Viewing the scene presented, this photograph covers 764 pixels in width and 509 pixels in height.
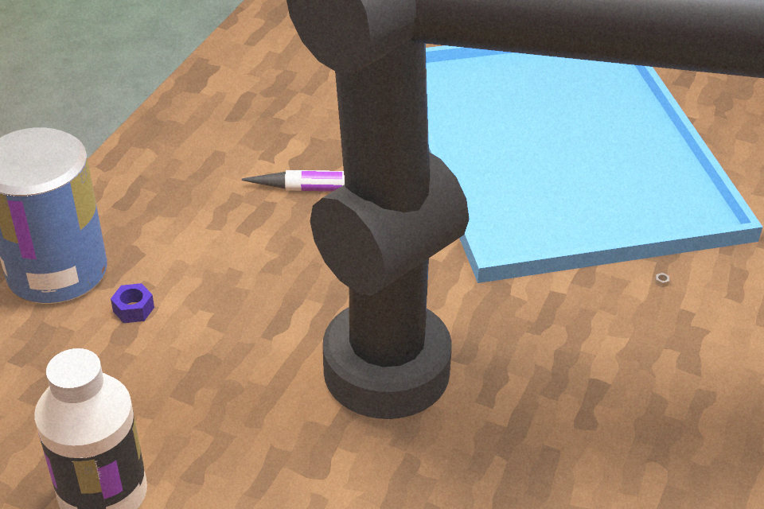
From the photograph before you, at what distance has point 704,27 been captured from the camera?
2.049 ft

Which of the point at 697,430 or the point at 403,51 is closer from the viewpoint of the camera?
the point at 403,51

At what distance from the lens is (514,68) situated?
1108 millimetres

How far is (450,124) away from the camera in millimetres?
1044

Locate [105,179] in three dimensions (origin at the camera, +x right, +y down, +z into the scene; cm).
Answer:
(-22.5, -6.1, 98.8)

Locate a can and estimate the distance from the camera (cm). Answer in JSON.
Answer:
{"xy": [48, 217], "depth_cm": 82.4}

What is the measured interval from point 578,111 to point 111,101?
4.196ft

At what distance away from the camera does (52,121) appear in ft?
6.904

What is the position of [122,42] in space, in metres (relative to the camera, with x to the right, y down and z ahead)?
(-0.489, -0.401, 2.291)

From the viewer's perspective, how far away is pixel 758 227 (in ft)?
3.050

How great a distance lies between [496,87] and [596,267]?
0.239 m

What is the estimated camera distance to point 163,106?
1064mm

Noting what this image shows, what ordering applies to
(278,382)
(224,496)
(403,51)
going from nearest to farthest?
(403,51), (224,496), (278,382)

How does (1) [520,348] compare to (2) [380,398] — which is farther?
(1) [520,348]

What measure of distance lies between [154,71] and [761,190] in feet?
4.789

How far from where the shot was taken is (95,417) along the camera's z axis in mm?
687

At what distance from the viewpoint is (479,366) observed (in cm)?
84.1

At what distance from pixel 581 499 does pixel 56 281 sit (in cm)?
39.5
